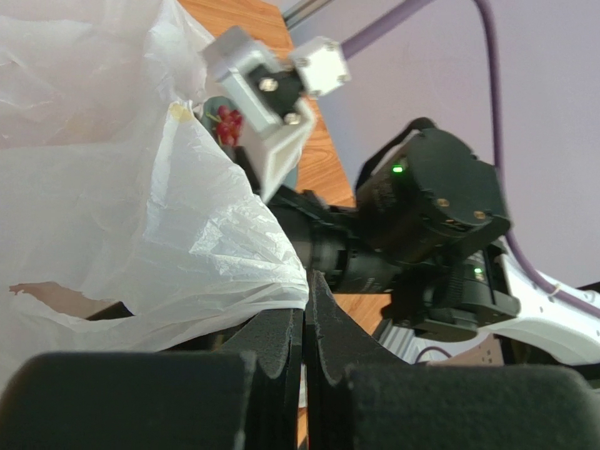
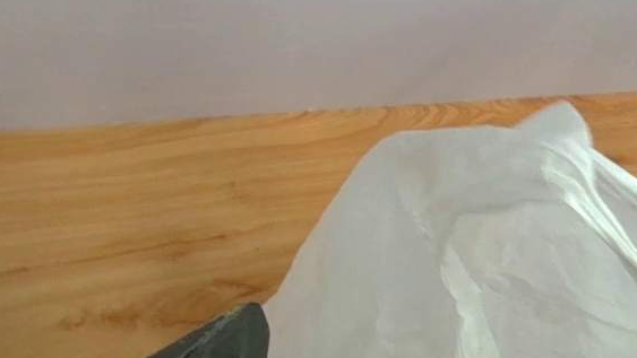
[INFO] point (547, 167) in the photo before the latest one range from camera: 77 cm
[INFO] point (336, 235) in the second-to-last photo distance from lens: 24 cm
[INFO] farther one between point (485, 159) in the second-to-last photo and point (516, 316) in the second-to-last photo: point (485, 159) in the second-to-last photo
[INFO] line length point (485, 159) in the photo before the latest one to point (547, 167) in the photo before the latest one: 11 cm
